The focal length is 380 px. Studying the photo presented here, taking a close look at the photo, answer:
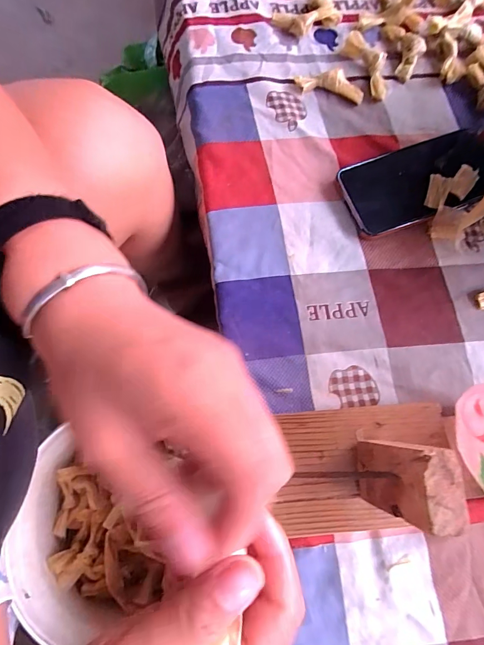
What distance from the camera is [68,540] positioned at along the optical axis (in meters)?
0.500

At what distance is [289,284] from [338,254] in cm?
5.9

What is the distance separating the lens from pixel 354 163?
38.4 centimetres

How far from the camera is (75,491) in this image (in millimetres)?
515

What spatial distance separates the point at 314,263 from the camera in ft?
1.204

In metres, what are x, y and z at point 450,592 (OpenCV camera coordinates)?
(0.164, 0.212, 0.299)

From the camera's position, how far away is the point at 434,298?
360mm

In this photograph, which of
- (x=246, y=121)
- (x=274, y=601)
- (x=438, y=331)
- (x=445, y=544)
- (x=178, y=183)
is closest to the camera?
(x=274, y=601)

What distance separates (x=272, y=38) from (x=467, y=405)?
0.450m

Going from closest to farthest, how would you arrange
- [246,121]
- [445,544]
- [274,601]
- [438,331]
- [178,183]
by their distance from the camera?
[274,601] < [445,544] < [438,331] < [246,121] < [178,183]

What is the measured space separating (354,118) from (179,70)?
21.7 cm

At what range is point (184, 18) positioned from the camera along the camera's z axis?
1.482 feet

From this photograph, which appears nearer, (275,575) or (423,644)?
(275,575)

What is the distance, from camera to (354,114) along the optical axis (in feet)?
1.359

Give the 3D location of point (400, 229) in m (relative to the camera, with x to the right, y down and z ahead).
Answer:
(0.157, -0.092, 0.371)

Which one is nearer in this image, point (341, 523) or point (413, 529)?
point (341, 523)

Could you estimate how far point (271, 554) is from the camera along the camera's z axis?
0.166 metres

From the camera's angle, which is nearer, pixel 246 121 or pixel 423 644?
pixel 423 644

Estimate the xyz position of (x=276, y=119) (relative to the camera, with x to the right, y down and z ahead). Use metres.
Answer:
(0.037, -0.220, 0.409)

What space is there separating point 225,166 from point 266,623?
14.62 inches

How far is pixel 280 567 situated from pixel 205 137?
387 mm

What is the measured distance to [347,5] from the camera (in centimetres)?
46.1

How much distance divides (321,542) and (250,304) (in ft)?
0.676
